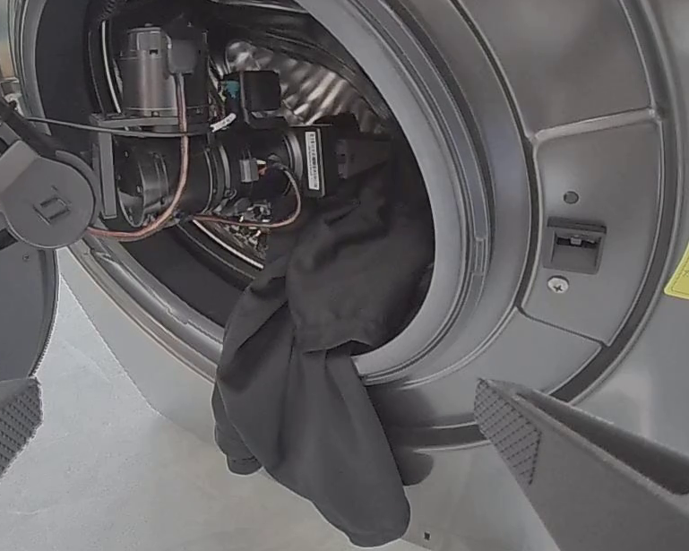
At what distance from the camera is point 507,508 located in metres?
0.346

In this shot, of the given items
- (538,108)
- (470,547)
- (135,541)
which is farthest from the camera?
(135,541)

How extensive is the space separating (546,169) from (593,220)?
0.026 meters

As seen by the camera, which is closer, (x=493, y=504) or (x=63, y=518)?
(x=493, y=504)

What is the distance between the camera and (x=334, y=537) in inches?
21.29

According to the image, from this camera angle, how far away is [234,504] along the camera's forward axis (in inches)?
22.84

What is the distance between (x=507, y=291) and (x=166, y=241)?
0.296 metres

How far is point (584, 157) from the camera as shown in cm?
14.8

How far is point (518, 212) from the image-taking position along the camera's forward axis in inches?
6.99

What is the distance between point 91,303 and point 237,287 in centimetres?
19.5

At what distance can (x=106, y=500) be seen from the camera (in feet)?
1.929

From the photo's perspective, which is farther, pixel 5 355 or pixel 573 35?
pixel 5 355

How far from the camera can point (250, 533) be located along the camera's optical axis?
0.552 metres

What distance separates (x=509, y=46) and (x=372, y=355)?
7.81 inches

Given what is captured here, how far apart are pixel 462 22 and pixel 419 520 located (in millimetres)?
439

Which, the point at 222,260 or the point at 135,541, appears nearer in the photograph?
the point at 222,260

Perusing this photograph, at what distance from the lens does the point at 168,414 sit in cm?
63.4

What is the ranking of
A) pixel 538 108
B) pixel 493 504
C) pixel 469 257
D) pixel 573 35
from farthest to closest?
pixel 493 504 → pixel 469 257 → pixel 538 108 → pixel 573 35

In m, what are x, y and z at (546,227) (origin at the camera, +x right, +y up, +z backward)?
(0.077, 0.016, -0.176)

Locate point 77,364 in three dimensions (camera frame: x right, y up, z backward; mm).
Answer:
(-469, -182, -771)

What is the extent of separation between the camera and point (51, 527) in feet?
1.828

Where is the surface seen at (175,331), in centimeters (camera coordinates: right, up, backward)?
(-14.7, -5.3, -40.2)

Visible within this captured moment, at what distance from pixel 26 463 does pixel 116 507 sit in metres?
0.189
